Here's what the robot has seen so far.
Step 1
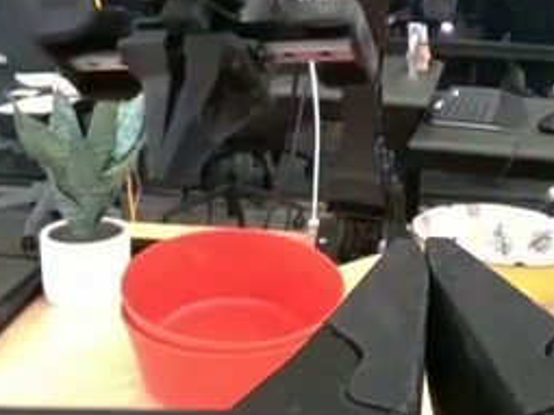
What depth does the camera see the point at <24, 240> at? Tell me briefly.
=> Somewhere near 367 cm.
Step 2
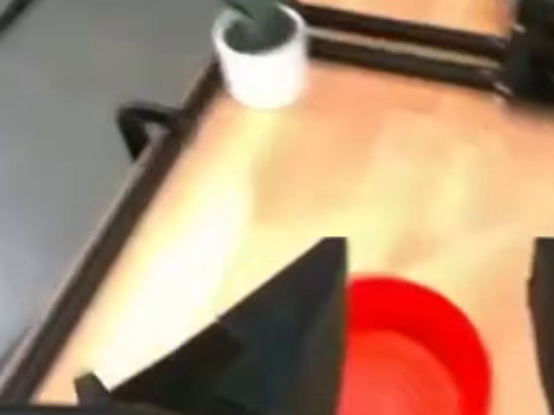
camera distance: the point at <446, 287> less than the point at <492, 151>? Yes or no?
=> Yes
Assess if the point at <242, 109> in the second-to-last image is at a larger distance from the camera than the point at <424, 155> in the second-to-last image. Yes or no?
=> No
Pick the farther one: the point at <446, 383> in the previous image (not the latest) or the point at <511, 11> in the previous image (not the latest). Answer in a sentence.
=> It's the point at <511, 11> in the previous image (not the latest).
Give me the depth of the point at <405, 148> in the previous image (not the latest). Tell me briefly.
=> Around 139 cm.
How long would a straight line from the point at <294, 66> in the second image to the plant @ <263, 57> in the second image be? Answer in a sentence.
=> It's about 4 cm.
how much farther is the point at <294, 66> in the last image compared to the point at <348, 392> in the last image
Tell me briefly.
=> 37 cm behind.
